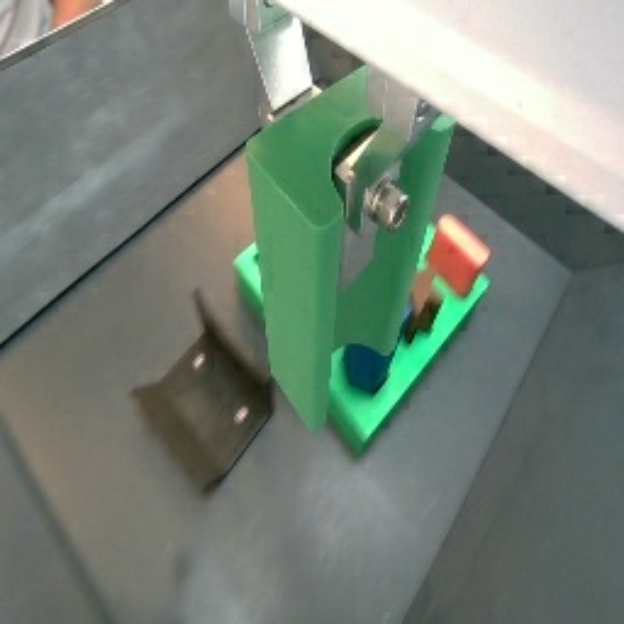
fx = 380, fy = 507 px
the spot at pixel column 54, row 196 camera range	493 mm
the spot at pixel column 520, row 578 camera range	329 mm
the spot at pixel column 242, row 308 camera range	508 mm
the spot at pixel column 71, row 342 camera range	478 mm
